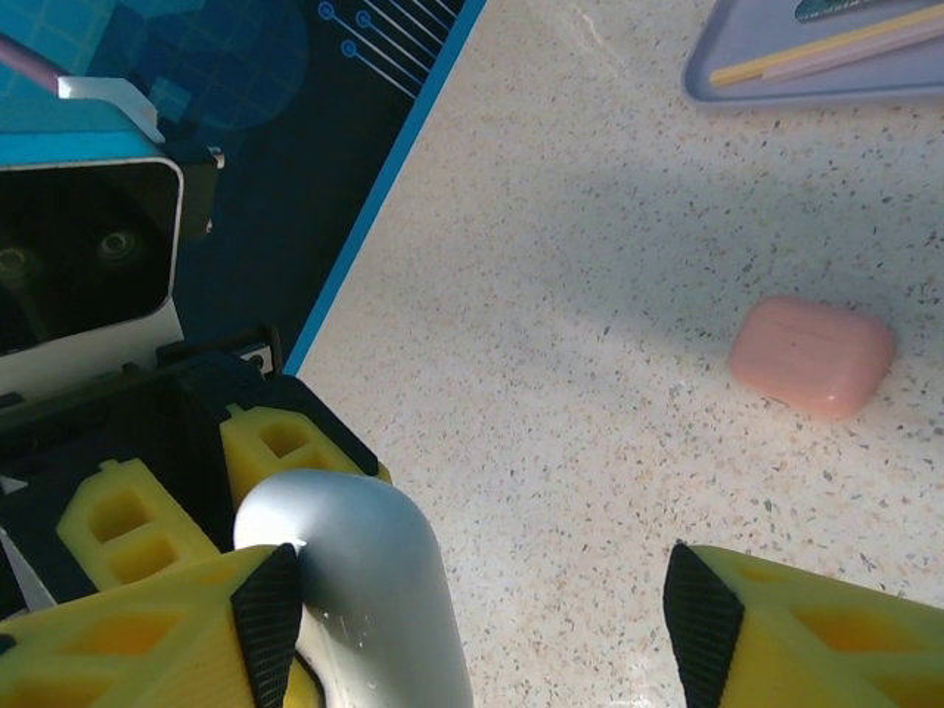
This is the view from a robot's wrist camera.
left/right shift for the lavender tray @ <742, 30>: 15.7 cm to the right
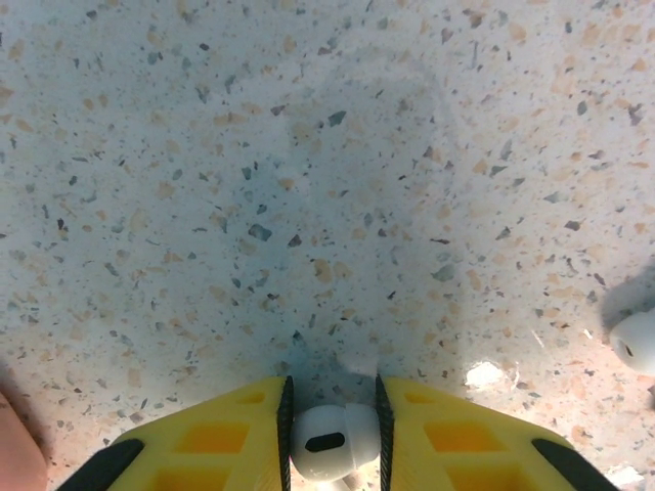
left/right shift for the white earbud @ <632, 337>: 5.9 cm to the right
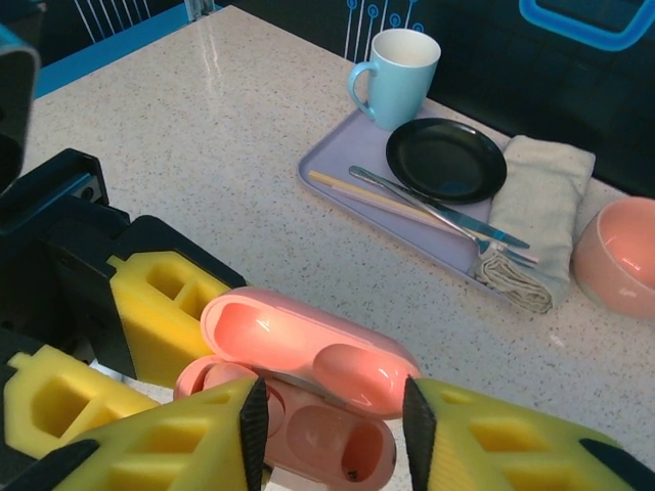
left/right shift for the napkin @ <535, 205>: 23.3 cm to the right
